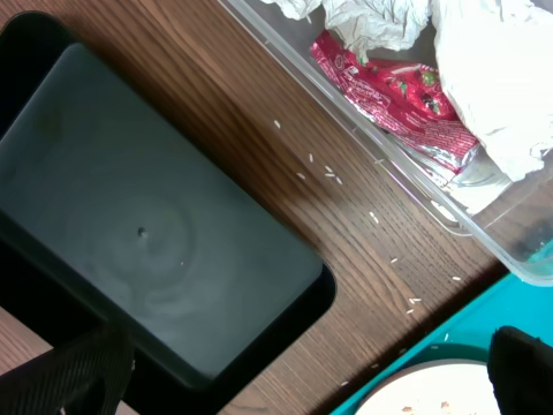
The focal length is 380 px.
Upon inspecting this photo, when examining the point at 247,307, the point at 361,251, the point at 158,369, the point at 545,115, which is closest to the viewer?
the point at 545,115

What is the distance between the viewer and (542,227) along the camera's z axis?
0.856ft

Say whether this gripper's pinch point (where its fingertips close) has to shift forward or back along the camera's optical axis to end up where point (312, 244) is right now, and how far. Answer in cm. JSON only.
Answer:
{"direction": "forward", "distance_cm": 19.6}

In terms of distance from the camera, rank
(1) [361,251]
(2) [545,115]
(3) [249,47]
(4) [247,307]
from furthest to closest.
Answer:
(4) [247,307], (1) [361,251], (3) [249,47], (2) [545,115]

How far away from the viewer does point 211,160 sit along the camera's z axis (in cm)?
28.5

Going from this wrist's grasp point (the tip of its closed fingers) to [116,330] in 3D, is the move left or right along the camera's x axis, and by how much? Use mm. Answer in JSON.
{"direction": "left", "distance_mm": 46}

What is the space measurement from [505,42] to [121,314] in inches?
13.58

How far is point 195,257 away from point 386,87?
19.1cm

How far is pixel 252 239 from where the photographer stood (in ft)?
0.963

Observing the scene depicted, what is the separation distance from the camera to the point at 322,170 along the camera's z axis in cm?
27.7

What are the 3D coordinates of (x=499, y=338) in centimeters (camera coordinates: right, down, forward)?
(5.5, 3.3, 8.8)

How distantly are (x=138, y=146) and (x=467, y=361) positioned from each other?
304 mm

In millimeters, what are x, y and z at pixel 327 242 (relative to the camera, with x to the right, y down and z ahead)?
(40, 27, 288)

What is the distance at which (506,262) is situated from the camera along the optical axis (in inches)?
6.69

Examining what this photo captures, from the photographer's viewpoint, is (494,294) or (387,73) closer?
(387,73)

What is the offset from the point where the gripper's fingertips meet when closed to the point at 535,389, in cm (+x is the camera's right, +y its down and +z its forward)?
(4.6, 0.4, -2.2)

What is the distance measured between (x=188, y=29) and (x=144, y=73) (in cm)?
4.5

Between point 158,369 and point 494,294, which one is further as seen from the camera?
point 158,369

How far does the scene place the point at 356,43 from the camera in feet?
0.740

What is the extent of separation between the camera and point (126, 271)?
12.37 inches

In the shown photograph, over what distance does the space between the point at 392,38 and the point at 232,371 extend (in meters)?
0.284

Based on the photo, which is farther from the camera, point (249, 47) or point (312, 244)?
point (312, 244)

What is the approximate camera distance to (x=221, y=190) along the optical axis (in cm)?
28.9

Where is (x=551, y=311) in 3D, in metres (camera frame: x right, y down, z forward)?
(0.215, 0.082, 0.272)

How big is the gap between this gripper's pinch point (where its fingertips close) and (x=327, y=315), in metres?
0.217

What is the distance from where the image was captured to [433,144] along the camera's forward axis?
0.232m

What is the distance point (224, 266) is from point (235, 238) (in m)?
0.026
